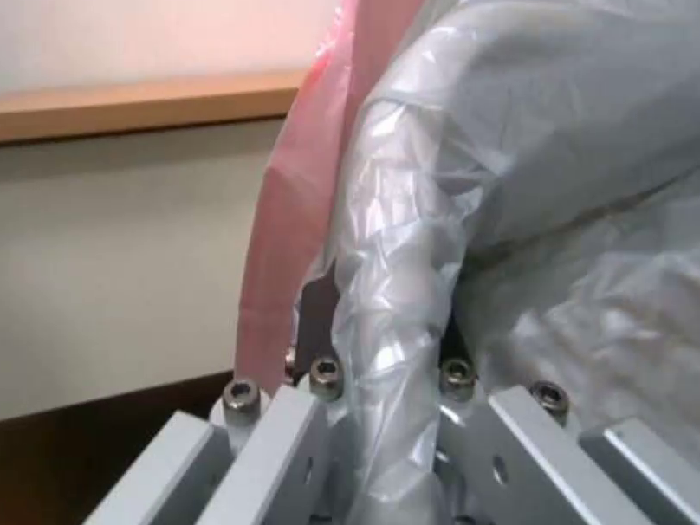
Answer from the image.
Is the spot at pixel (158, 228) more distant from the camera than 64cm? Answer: Nope.
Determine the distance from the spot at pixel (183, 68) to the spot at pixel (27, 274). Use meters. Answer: 0.370m.
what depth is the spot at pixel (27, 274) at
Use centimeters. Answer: 26.0cm.
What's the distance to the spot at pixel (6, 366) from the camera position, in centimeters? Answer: 27.0cm.
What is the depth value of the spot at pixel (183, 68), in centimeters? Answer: 56.8cm.
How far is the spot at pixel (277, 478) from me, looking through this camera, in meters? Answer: 0.070m.
